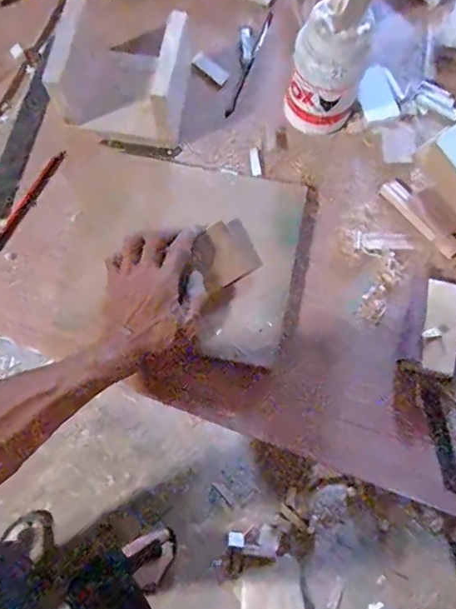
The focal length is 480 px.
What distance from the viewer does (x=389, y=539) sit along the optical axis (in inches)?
44.09

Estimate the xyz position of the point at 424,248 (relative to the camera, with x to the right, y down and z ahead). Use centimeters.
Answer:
(22.2, -6.3, 54.1)

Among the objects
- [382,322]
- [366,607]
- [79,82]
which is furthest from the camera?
[366,607]

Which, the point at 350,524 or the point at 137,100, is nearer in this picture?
the point at 137,100

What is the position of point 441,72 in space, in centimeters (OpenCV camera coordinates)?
(26.8, -29.2, 59.7)

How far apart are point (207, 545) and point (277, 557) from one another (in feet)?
0.552

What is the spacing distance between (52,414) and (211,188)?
0.987 feet

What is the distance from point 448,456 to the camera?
485 mm

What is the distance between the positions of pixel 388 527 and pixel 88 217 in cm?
99.6

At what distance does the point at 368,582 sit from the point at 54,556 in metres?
0.716

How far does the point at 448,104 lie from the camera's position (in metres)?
0.589

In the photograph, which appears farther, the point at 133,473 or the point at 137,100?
the point at 133,473

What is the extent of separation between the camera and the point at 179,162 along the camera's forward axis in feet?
1.844

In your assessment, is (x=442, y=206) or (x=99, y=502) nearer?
(x=442, y=206)

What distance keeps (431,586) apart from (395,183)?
954mm

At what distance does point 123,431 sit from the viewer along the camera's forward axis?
121.0 centimetres

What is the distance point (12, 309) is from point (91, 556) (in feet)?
2.678

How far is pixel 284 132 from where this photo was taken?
57.9cm

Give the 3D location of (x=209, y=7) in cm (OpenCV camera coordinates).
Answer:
(-2.4, -38.4, 61.5)

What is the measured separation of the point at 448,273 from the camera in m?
0.538

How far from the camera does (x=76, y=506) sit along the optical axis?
45.65 inches

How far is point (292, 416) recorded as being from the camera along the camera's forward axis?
0.498 metres

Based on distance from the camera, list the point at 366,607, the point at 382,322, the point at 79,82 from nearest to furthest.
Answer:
1. the point at 382,322
2. the point at 79,82
3. the point at 366,607
